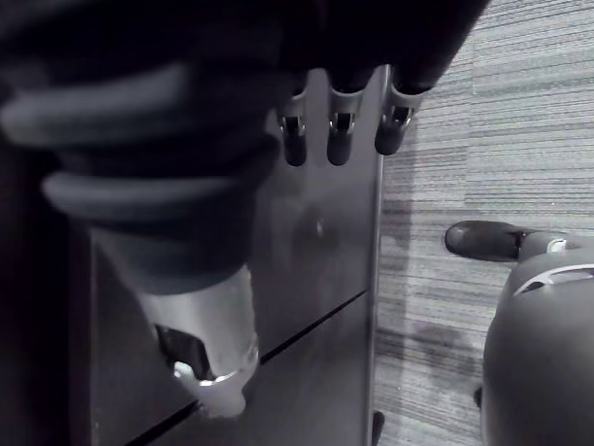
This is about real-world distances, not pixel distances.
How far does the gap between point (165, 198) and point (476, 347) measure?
63.3 centimetres

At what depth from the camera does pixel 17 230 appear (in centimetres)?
6.3

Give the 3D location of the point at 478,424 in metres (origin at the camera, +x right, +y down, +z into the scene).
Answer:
(0.327, 0.364, 0.515)

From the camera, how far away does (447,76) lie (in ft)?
1.862

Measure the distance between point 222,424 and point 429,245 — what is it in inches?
20.90

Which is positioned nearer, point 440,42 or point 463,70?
point 440,42

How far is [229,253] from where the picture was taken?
60 mm

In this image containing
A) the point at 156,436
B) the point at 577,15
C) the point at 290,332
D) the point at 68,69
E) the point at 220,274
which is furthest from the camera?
the point at 577,15

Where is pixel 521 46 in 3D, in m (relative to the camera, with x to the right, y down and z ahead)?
(0.390, -0.306, 0.514)

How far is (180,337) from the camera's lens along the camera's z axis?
0.061 m

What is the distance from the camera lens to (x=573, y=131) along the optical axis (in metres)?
0.476

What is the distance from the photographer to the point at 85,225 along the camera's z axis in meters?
0.073

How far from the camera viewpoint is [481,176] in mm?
534

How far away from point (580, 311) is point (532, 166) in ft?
1.450

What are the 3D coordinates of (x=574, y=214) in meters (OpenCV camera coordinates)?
(0.447, -0.014, 0.471)

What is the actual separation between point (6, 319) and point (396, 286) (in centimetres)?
60.7

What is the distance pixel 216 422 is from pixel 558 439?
0.527ft

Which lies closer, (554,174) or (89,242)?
(89,242)

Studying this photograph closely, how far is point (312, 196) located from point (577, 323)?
165mm

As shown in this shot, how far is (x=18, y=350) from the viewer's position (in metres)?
0.062

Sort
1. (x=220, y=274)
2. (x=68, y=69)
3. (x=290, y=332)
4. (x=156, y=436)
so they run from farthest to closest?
(x=290, y=332), (x=156, y=436), (x=220, y=274), (x=68, y=69)

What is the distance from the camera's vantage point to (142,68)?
38 millimetres
